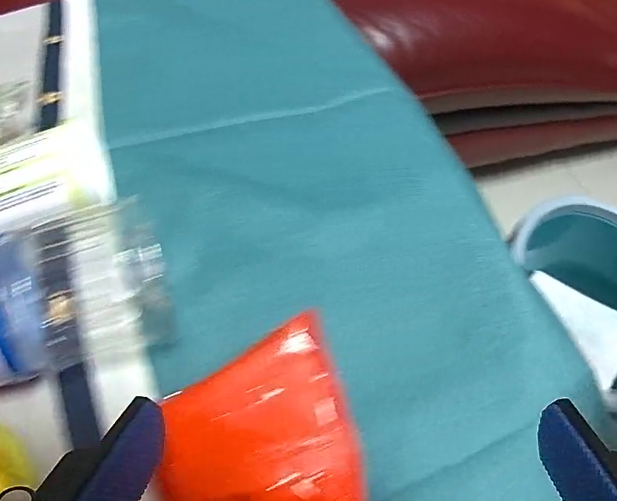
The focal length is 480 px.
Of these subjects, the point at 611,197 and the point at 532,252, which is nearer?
the point at 532,252

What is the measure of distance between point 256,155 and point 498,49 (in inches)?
19.95

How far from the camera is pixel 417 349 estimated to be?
225 mm

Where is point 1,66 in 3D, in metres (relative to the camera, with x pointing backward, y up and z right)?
(-0.321, 0.157, -0.261)

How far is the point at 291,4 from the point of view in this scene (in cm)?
38.4

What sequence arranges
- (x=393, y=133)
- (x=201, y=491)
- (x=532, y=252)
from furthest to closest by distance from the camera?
1. (x=532, y=252)
2. (x=393, y=133)
3. (x=201, y=491)

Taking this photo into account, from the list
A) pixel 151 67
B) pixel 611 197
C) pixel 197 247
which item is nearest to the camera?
pixel 197 247

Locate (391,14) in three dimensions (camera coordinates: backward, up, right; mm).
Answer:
(-571, 313, 103)

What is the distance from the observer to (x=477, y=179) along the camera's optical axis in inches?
39.94

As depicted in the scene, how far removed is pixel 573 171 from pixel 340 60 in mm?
1009

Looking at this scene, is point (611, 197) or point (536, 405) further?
point (611, 197)

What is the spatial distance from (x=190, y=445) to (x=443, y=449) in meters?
0.115

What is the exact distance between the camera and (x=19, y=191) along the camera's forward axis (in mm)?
205

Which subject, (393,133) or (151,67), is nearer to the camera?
(393,133)

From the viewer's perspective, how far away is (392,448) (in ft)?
0.646

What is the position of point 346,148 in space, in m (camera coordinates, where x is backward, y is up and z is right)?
(-0.294, 0.064, 0.023)

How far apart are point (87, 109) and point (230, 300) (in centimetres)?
18.3

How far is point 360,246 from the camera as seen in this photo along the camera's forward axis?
0.255 metres

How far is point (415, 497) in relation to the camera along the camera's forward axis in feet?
0.605

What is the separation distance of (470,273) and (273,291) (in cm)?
10.6

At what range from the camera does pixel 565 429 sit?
0.088 m

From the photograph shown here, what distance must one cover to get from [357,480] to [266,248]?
0.133 meters

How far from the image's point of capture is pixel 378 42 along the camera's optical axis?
55.2 centimetres
